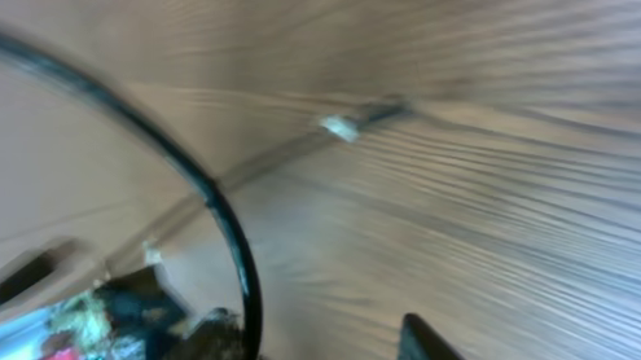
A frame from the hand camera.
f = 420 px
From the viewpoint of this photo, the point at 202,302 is 71.1 centimeters away.
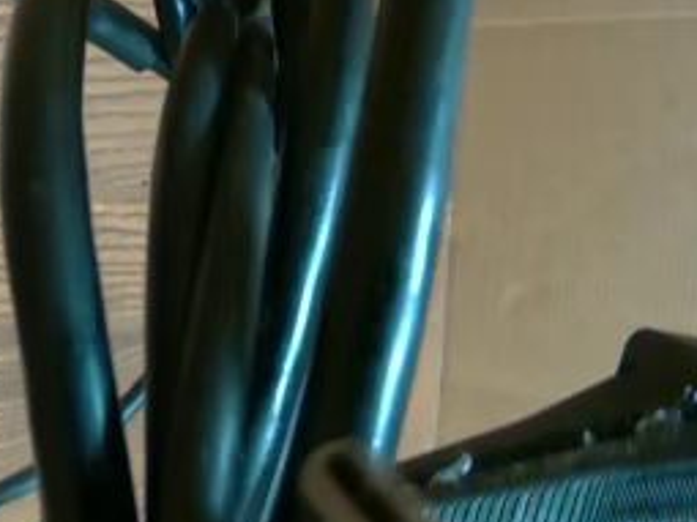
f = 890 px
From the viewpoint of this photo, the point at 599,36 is 91.8 centimeters away.
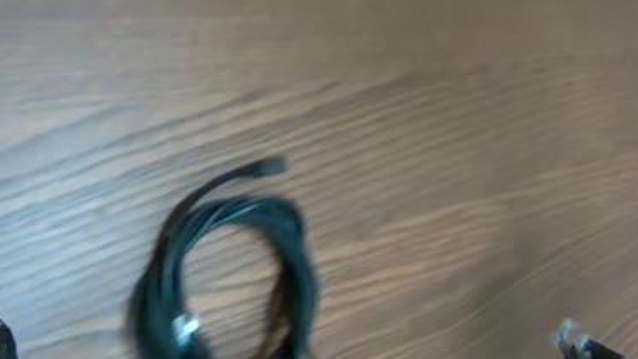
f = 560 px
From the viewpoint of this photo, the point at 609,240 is 61.1 centimeters away.
